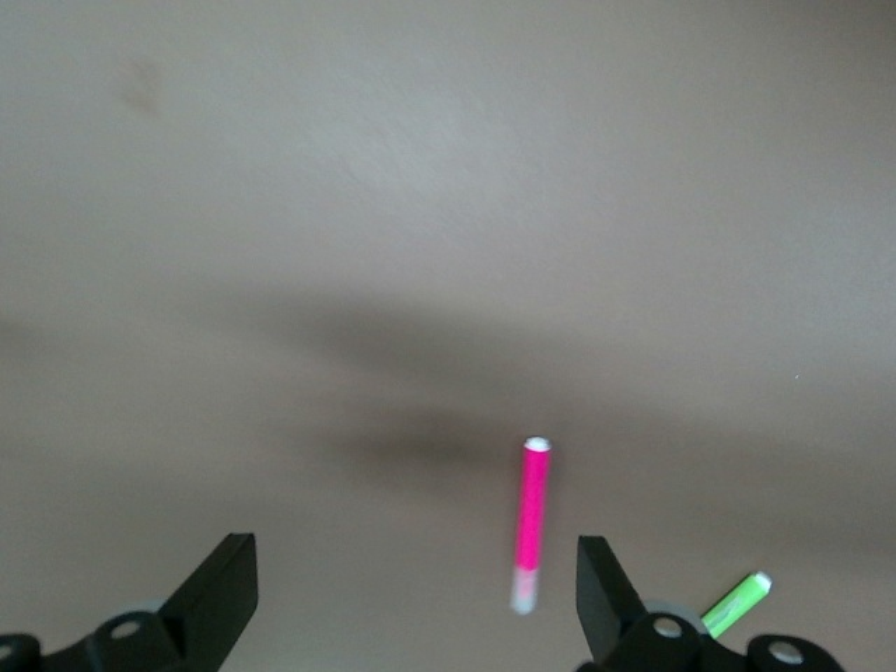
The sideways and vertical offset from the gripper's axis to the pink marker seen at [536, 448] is 6.7 centimetres right and 2.8 centimetres down.
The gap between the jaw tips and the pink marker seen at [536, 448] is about 21.5 centimetres.
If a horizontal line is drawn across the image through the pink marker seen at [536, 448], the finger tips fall below it.
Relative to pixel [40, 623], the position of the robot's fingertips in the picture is higher.
